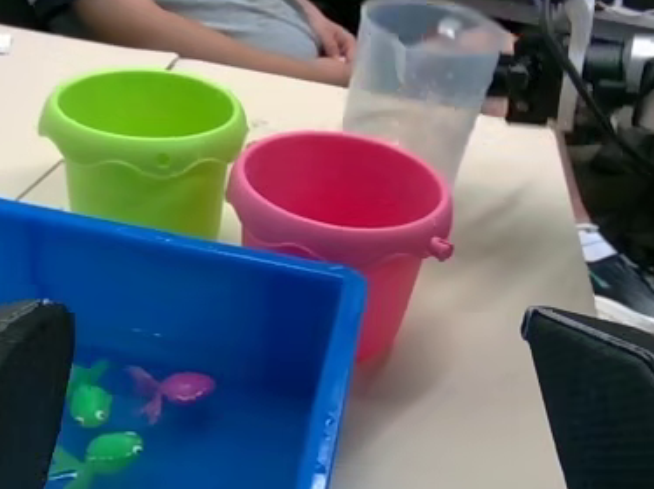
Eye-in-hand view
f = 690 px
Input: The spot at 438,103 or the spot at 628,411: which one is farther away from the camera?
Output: The spot at 438,103
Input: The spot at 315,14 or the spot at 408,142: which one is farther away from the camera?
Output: The spot at 315,14
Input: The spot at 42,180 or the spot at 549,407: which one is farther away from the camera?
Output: The spot at 42,180
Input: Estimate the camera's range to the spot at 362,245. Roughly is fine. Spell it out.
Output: Thirty-one centimetres
